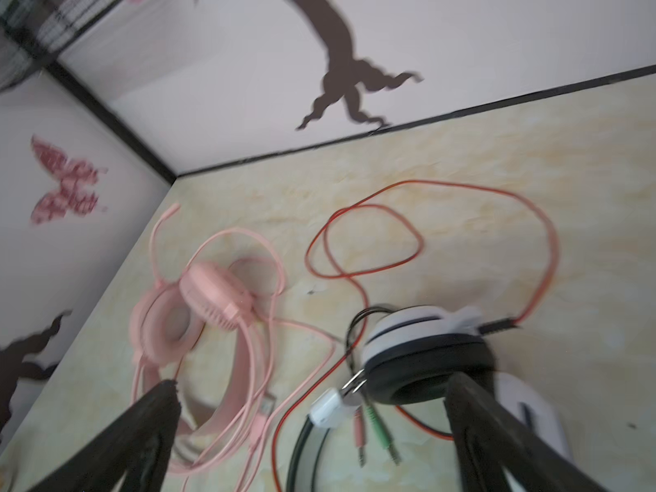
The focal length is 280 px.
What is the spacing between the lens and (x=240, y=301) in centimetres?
35.6

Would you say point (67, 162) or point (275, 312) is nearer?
point (275, 312)

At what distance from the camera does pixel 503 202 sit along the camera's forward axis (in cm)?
33.9

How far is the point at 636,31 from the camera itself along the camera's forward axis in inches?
14.13

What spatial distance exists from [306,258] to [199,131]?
18.09 inches

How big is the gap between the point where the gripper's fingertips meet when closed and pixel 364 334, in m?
0.237

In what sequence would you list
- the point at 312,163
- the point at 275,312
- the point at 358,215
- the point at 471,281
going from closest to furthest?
the point at 471,281
the point at 275,312
the point at 358,215
the point at 312,163

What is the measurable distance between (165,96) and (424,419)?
0.721 m

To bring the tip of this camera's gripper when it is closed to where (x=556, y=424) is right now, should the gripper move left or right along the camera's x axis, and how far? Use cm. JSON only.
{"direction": "right", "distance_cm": 13.7}

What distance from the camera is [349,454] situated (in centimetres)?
27.1

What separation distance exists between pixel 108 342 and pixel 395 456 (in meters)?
0.533

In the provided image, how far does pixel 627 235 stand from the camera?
0.902 ft

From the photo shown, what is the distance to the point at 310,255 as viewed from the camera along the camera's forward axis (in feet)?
1.364

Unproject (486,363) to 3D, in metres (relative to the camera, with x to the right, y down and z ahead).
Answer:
(0.109, 0.075, 0.201)

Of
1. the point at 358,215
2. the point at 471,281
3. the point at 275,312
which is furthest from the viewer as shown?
the point at 358,215

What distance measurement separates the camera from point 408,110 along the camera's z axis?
0.497m

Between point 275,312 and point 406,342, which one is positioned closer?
point 406,342

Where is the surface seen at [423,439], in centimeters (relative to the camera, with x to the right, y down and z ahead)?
(8.3, 15.9, 25.6)

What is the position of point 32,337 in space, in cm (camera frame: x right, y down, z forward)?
(-61.6, 17.9, 54.5)

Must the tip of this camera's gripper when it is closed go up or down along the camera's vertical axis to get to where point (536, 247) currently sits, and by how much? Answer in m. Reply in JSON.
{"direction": "up", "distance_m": 0.046}

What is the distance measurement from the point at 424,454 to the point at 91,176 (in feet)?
2.720

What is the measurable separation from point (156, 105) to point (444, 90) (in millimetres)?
614

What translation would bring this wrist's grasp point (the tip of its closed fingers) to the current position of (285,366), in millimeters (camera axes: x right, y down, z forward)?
(-46, 91, 245)

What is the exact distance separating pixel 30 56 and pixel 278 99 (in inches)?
20.68

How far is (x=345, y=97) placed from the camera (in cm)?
50.6

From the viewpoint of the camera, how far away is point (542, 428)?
0.541ft

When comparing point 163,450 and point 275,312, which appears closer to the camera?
point 163,450
